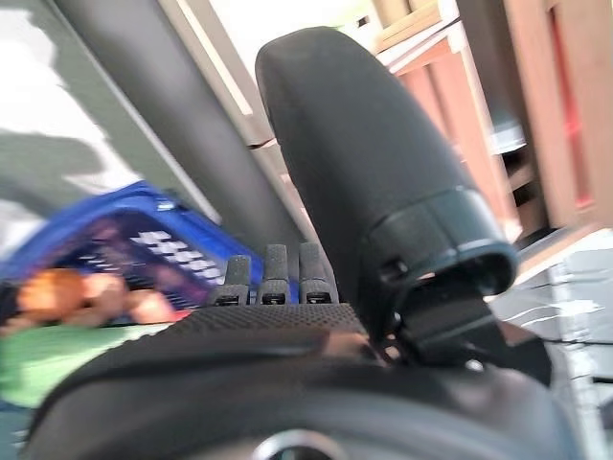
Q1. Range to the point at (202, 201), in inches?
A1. Its depth is about 29.6 in.

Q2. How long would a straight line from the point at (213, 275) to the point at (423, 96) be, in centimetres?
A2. roughly 50.2 cm

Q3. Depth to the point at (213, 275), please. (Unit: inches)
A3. The camera is 18.4 in from the point at (213, 275).

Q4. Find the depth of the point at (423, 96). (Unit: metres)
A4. Depth: 0.552 m.

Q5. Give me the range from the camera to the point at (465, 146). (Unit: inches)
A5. 22.1 in.

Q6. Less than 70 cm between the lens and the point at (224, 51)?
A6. Yes.

